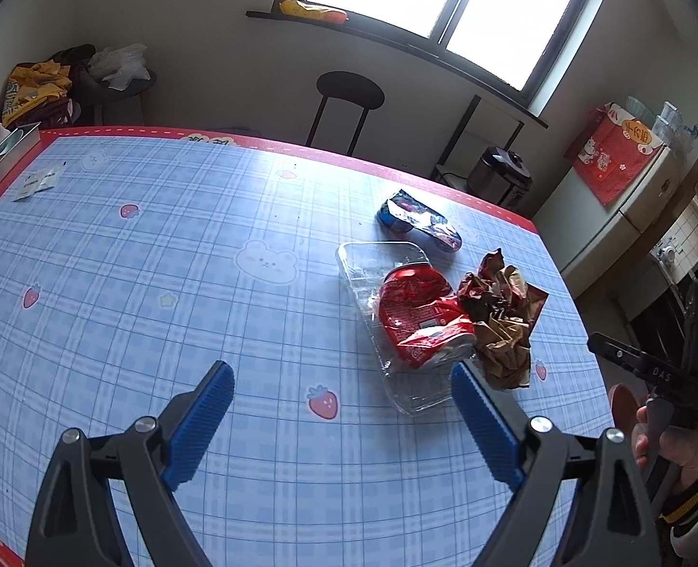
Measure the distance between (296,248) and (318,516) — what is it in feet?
0.863

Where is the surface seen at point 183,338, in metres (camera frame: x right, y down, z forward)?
(-0.140, 0.047, 0.220)

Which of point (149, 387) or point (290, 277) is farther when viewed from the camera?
point (290, 277)

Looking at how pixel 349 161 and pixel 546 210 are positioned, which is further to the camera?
pixel 546 210

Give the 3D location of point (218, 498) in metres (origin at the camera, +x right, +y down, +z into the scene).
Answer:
(-0.092, 0.154, 0.155)

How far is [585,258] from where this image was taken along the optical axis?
1283 mm

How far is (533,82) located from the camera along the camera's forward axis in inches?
45.30

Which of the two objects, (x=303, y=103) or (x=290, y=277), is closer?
(x=290, y=277)

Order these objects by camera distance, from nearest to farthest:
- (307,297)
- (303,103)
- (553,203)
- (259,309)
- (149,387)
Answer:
(149,387) → (259,309) → (307,297) → (303,103) → (553,203)

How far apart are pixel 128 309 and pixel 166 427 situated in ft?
0.688

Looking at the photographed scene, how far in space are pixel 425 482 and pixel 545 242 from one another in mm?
1830

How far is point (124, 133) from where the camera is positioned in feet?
1.192

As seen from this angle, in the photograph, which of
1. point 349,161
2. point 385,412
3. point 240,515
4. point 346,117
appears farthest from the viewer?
point 346,117

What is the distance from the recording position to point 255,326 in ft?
0.825

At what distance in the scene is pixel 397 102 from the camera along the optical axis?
3.652 feet

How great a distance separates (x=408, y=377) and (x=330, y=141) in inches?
48.75

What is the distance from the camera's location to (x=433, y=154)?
137.6cm

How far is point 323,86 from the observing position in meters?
0.883

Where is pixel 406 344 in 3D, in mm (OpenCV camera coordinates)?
(50, 52, 249)

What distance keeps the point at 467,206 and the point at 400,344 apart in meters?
0.386

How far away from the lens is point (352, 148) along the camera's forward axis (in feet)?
3.338

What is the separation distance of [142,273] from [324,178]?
28.8cm

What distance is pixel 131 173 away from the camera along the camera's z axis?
0.313 metres
